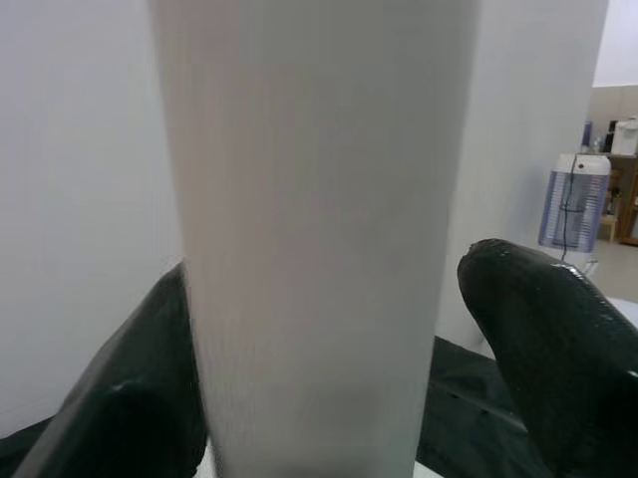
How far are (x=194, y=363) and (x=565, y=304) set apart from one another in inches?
2.41

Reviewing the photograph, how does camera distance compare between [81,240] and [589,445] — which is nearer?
[589,445]

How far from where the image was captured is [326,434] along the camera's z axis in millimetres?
64

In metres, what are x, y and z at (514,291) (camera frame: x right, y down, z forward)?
(0.036, 0.010, 0.076)

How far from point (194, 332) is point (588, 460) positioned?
0.207ft

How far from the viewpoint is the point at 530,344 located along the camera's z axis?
7.1cm

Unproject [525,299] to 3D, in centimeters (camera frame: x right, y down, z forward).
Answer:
(3.7, 1.1, 7.3)

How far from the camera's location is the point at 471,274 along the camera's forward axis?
0.301ft

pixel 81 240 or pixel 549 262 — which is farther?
pixel 81 240

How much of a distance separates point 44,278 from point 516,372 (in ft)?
1.464

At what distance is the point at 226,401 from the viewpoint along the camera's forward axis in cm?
6.5

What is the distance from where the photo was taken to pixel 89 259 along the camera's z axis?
426 millimetres

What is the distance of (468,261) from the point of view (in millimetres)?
94

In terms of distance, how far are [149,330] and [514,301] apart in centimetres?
6.4

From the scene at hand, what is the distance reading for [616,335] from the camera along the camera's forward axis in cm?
6.0

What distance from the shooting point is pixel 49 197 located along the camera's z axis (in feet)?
1.268

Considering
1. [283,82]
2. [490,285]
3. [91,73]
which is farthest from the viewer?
[91,73]
